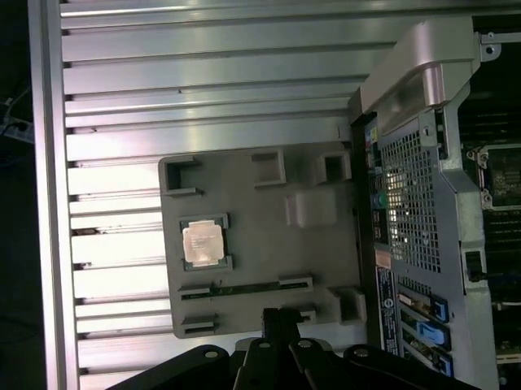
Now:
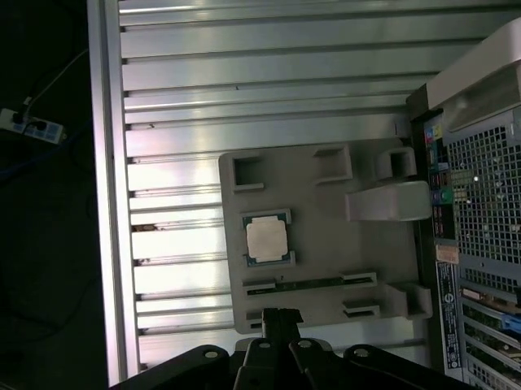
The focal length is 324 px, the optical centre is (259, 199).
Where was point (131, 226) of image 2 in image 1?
[71, 230]
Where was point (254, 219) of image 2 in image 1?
[191, 224]
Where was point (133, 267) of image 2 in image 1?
[73, 271]
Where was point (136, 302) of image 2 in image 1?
[75, 306]
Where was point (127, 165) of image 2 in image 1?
[68, 169]
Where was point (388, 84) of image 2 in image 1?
[331, 87]
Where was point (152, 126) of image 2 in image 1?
[94, 130]
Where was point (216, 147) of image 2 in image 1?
[156, 151]
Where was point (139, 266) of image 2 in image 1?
[80, 269]
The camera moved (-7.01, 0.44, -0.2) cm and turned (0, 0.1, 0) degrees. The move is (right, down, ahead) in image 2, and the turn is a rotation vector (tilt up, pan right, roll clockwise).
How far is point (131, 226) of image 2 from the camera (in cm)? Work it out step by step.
Match in image 1: (71, 230)
Lens distortion: small
With the camera's turn undone = (71, 230) rotated by (0, -0.1, 0) degrees = (70, 230)
Shift in x = 70 - 131 = -61 px
Pixels from centre = 70 - 259 = -189 px
Depth = (focal length * move right - pixels from centre * move ahead) / shift = (324 * (-7.01) - (-189) * (-0.2)) / (-61) = (-2271.24 - 37.8) / (-61) = -2309.04 / (-61) = 37.9 cm
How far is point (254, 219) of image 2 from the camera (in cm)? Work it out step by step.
Match in image 1: (191, 224)
Lens distortion: small
With the camera's turn undone = (191, 224) rotated by (0, -0.1, 0) degrees = (190, 224)
Shift in x = 190 - 254 = -64 px
Pixels from centre = 190 - 259 = -69 px
Depth = (focal length * move right - pixels from centre * move ahead) / shift = (324 * (-7.01) - (-69) * (-0.2)) / (-64) = (-2271.24 - 13.8) / (-64) = -2285.04 / (-64) = 35.7 cm
